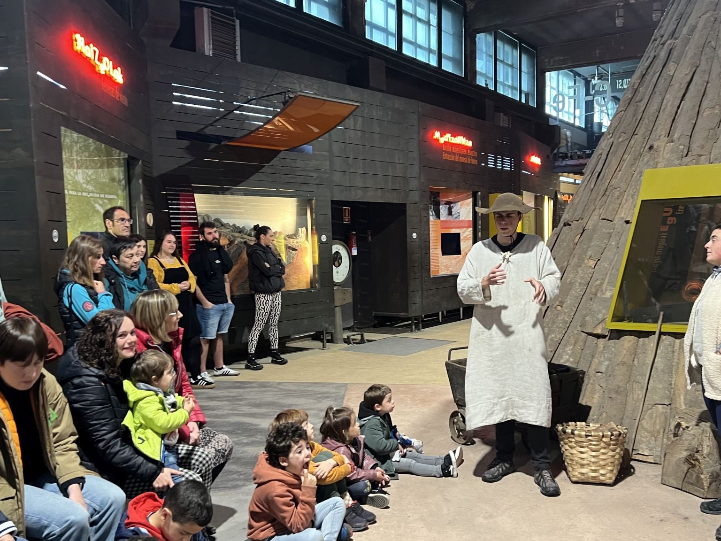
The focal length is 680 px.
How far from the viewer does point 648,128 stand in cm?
617

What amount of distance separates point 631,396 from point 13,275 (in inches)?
183

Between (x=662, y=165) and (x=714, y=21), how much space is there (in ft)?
6.73

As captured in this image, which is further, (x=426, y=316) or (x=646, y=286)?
(x=426, y=316)

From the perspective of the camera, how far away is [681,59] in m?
6.52

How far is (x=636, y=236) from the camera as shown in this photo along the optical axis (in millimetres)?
5286

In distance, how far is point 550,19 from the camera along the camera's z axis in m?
16.6

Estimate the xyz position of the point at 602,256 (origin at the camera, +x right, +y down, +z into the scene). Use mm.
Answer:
(2079, -119, 5737)

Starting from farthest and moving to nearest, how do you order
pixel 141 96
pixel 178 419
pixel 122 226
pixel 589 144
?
pixel 589 144
pixel 141 96
pixel 122 226
pixel 178 419

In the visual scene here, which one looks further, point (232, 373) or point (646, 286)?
point (232, 373)

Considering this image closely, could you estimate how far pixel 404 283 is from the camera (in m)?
12.4

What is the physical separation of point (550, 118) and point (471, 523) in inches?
802

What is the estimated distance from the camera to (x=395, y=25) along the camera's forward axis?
1402 centimetres

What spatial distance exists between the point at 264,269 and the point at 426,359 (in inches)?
97.9

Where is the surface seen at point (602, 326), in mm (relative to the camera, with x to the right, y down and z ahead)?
(1955, 454, 5377)

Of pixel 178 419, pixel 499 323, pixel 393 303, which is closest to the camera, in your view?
pixel 178 419

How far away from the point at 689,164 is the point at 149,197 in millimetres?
5900

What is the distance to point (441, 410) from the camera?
6.35m

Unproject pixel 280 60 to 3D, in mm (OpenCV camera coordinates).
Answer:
(-1333, -3538, 11609)

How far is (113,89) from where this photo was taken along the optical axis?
7049 mm

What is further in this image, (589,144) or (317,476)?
(589,144)

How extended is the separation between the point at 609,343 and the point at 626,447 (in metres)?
0.86

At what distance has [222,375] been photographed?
8.30m
